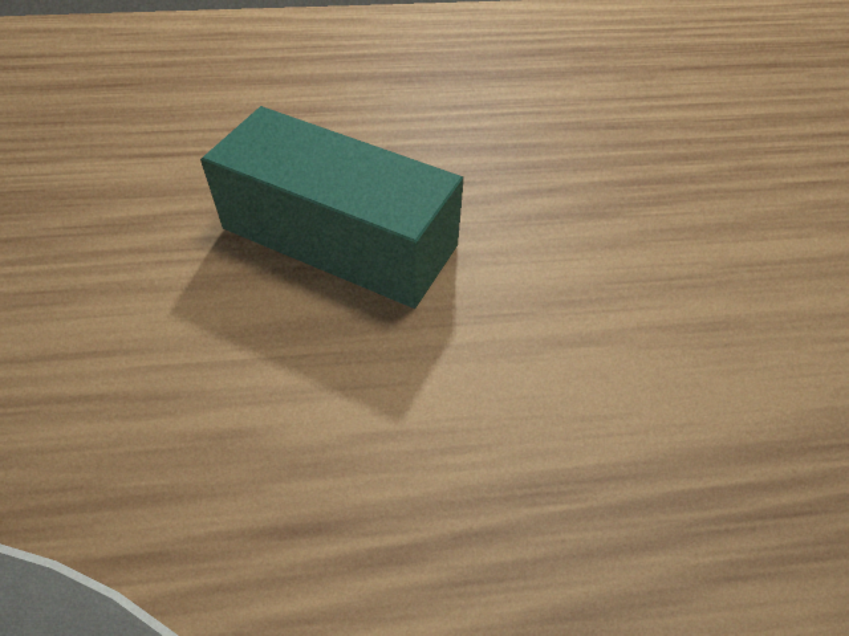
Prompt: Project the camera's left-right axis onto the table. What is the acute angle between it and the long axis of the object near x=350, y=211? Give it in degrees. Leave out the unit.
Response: 27

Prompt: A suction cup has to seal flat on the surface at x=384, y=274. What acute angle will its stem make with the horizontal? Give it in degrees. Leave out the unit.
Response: 0

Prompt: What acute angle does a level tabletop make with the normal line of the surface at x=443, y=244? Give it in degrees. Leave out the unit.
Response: 0

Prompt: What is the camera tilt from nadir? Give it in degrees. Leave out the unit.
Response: 37

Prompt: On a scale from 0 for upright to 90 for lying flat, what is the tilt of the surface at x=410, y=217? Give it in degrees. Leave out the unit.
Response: 90

